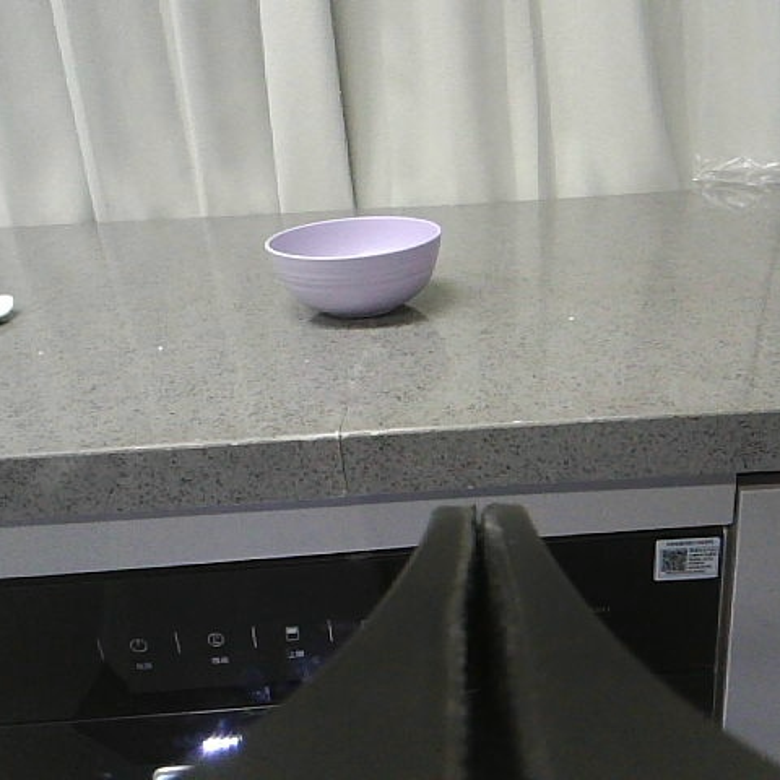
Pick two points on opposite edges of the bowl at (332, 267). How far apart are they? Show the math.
True size ≈ 11.4 cm
Edge pixels: (275, 267), (434, 267)
Size in pixels = 434 − 275 = 159 px
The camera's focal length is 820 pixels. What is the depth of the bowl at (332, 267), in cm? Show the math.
Distance = focal length × true size ÷ size in pixels = 820 × 11.4 ÷ 159 = 58.8 cm
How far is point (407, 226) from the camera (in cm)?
66.5
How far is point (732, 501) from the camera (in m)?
0.485
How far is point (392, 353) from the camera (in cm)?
54.9
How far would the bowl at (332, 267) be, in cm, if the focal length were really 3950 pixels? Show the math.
Distance = focal length × true size ÷ size in pixels = 3950 × 11.4 ÷ 159 = 283.2 cm
